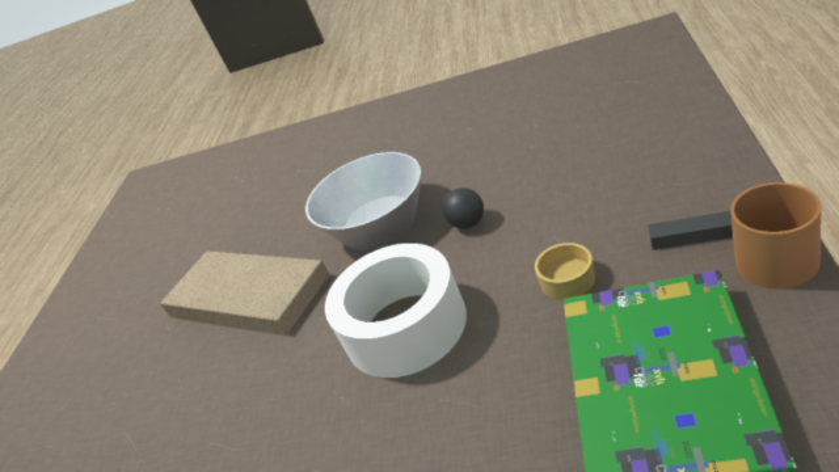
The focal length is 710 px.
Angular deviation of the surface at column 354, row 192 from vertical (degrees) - 25 degrees
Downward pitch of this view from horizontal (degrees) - 36 degrees
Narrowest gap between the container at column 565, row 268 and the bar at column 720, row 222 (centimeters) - 5.0 centimeters
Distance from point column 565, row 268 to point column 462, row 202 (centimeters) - 12.2 centimeters
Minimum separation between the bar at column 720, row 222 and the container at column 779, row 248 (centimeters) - 0.9 centimeters
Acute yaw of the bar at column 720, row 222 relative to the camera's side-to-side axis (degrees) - 7 degrees
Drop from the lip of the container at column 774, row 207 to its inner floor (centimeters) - 4.5 centimeters
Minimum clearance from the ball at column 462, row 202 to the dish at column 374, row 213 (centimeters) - 2.9 centimeters
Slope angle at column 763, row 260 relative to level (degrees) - 90 degrees
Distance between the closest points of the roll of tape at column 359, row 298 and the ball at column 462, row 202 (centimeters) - 6.2 centimeters
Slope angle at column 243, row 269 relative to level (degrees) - 0 degrees
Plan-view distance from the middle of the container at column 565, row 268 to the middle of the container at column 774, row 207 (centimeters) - 15.7 centimeters
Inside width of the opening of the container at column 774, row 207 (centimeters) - 5.3 centimeters
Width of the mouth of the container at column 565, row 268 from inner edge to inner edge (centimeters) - 4.2 centimeters
